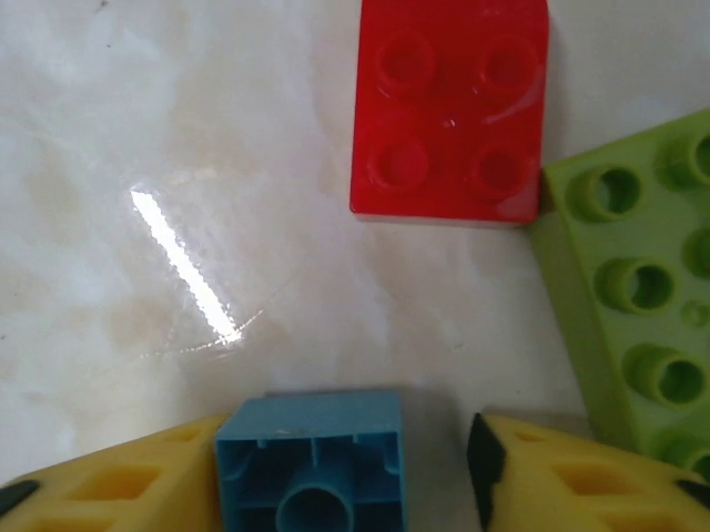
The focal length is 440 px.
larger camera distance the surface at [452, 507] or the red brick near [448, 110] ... The surface at [452, 507]
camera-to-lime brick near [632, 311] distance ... 7 centimeters
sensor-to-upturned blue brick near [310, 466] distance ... 8 centimeters
